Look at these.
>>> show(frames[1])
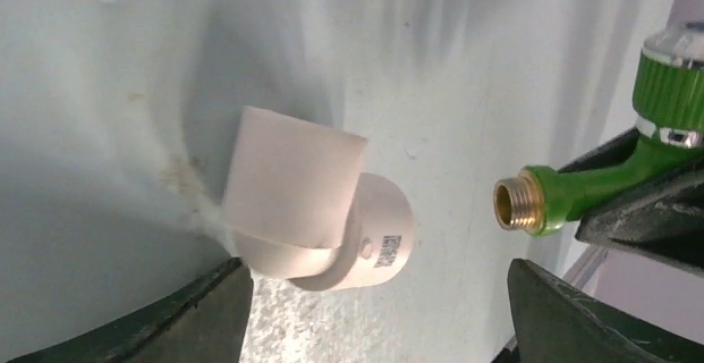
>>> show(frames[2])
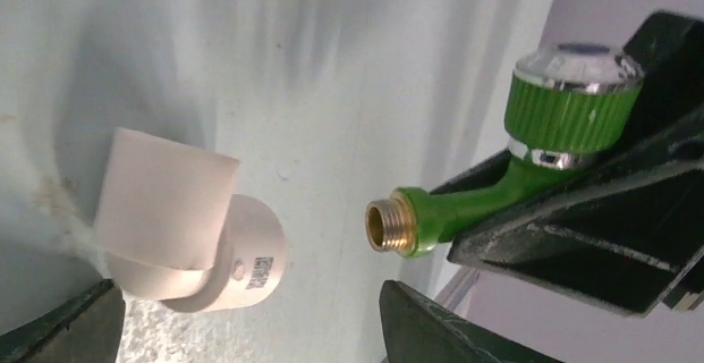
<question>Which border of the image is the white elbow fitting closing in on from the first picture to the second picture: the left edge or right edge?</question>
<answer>left edge</answer>
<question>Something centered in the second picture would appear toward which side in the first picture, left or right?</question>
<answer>right</answer>
